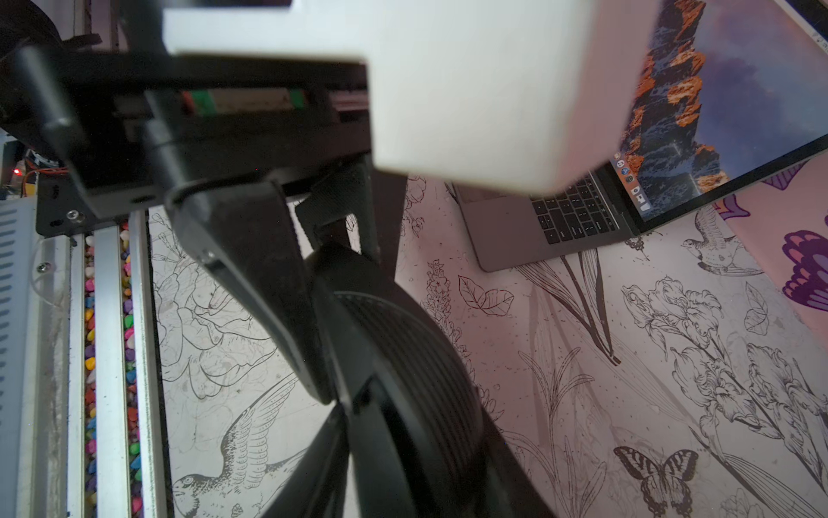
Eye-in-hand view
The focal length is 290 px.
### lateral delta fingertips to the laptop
12.9 inches to the right

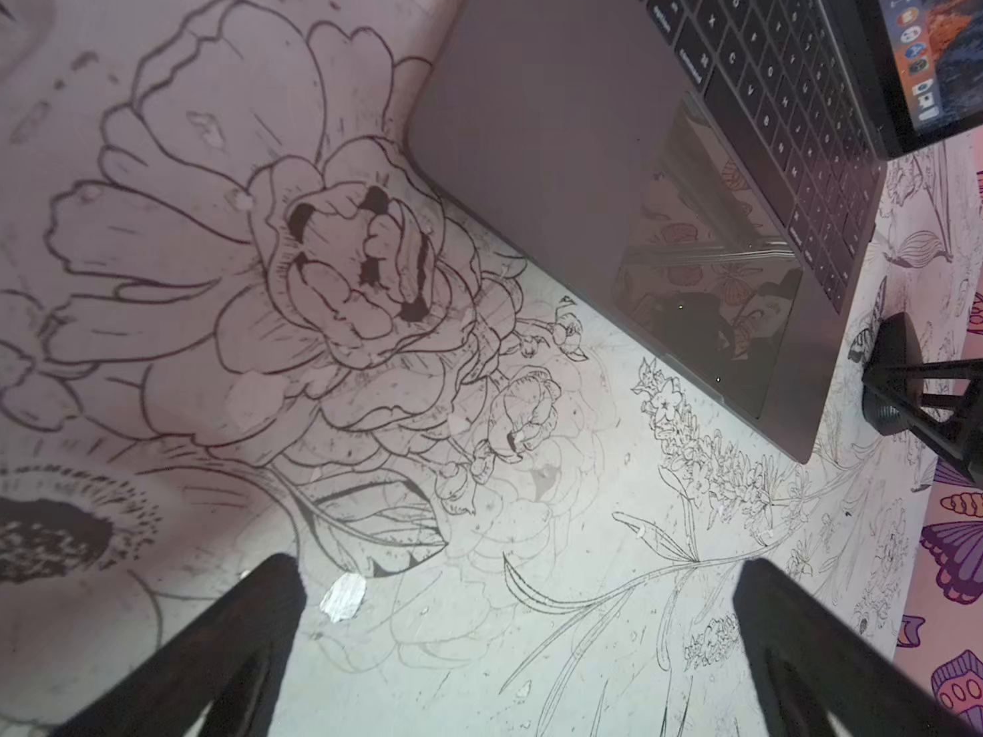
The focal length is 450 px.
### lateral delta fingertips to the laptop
2.3 inches to the right

